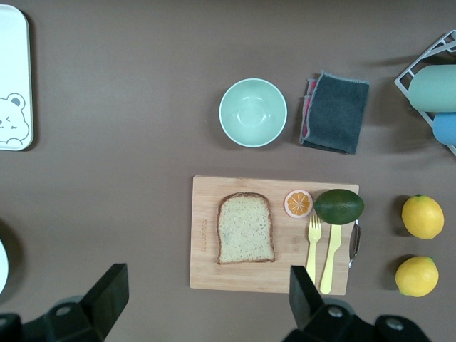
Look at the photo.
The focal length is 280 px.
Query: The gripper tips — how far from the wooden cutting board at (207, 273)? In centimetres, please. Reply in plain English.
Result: Straight-line range from the fingertips to the wooden cutting board at (207, 273): 43.8 cm.
